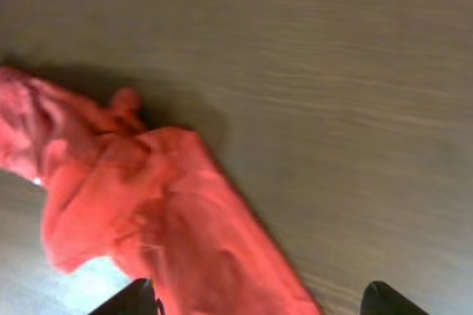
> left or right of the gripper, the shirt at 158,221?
Left.
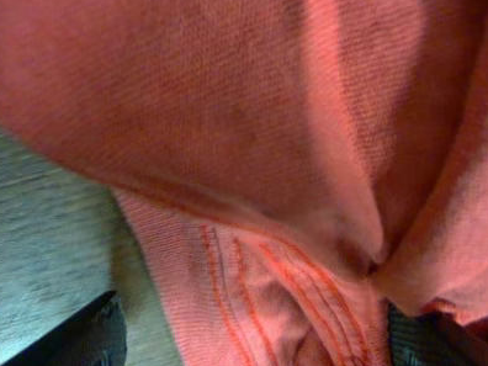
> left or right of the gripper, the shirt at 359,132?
Right.
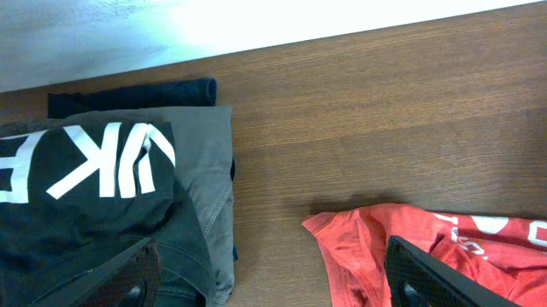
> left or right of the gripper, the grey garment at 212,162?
Left.
